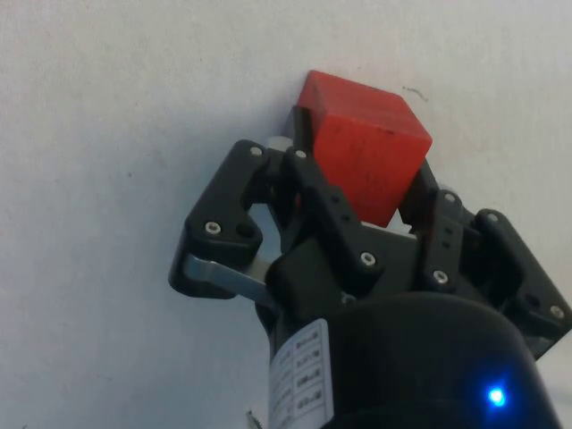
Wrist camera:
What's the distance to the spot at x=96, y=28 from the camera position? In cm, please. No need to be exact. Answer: From the lens, the spot at x=96, y=28 is about 23 centimetres away.
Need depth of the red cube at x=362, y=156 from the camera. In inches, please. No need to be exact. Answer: In camera coordinates, the red cube at x=362, y=156 has a depth of 9 inches.
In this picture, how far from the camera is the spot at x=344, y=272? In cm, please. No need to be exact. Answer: Measured from the camera, the spot at x=344, y=272 is 15 centimetres away.
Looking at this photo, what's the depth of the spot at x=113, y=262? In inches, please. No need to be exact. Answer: Relative to the camera, the spot at x=113, y=262 sits at a depth of 12 inches.
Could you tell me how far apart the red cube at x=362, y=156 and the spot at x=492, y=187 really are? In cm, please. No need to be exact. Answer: A string stretched from the red cube at x=362, y=156 to the spot at x=492, y=187 would measure 13 centimetres.
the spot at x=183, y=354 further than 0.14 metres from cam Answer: Yes
